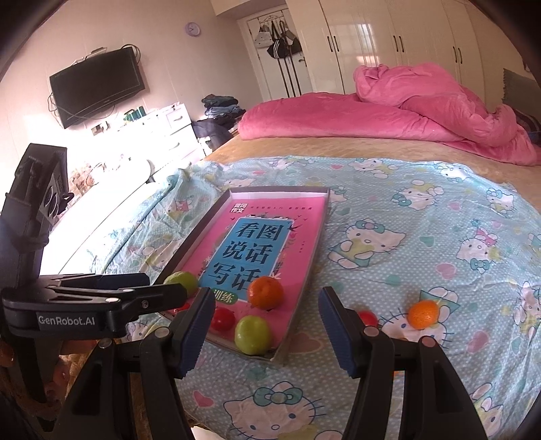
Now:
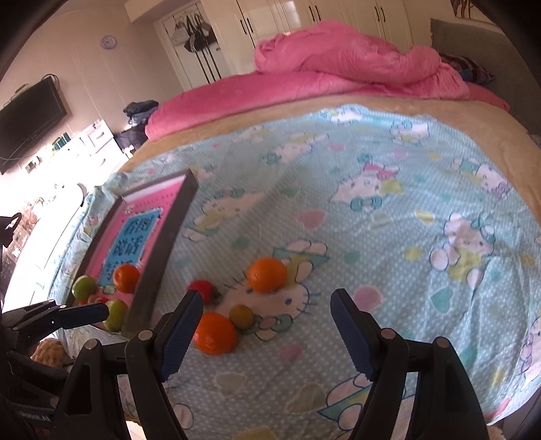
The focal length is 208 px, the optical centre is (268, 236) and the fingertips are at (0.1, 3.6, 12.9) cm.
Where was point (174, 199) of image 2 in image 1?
[319, 217]
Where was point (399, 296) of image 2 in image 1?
[497, 340]
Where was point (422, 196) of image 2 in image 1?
[511, 266]
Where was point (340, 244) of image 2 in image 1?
[466, 296]
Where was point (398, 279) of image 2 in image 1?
[497, 327]
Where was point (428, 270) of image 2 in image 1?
[512, 323]
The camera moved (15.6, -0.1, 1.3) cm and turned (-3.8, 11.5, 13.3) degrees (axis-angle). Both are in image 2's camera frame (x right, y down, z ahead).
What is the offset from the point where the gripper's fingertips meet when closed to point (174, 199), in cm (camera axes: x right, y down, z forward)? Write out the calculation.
In image 1: (319, 217)
Lens distortion: too large to triangulate
Depth by eye ≈ 29.9 cm
Right of the camera ≈ -14.6 cm
Down from the camera ≈ -5.9 cm
From the fingertips = (right, down, depth) - fingertips = (-14.6, -5.9, 29.9) - (0.1, 3.6, 12.9) = (-14.7, -9.5, 17.0) cm
Between the fingers? no
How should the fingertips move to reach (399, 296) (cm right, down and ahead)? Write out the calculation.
In image 1: (497, 340)
Lens distortion: too large to triangulate
Depth by eye ≈ 15.1 cm
Right of the camera ≈ 11.6 cm
Down from the camera ≈ 5.2 cm
From the fingertips = (right, down, depth) - fingertips = (11.6, 5.2, 15.1) - (0.1, 3.6, 12.9) = (11.5, 1.6, 2.2) cm
Between the fingers? no
